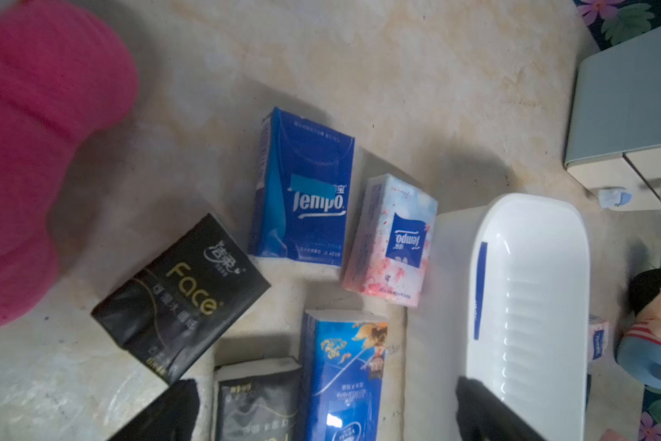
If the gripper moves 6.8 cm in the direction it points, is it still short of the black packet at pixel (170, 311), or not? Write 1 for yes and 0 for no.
0

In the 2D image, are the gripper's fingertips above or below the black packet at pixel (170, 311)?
below

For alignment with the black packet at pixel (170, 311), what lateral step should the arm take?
left: 7.2 cm

